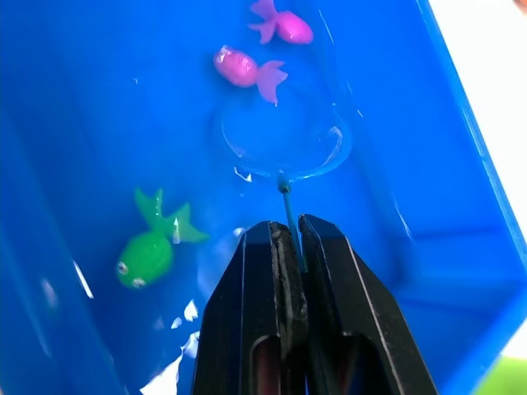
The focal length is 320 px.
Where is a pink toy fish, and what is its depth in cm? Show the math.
Position in the image: (235, 65)
Edge pixels: (214, 57), (279, 83)
Span in pixels = sqrt((279 - 214)^2 + (83 - 57)^2) = 70 px
Actual span: about 3.6 cm
Distance = focal length * actual span / span in pixels = 320 * 3.6 / 70 = 16.5 cm
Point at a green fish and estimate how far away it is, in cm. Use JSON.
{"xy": [145, 259], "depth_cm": 12.0}
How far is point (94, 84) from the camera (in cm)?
13.8
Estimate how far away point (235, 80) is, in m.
0.157
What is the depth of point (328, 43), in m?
0.182
